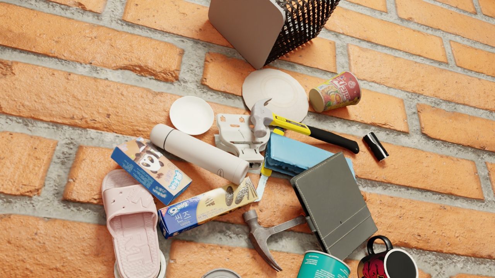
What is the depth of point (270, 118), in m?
0.87
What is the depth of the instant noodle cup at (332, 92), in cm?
96.2
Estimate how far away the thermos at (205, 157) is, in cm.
76.1
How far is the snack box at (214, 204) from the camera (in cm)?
73.9
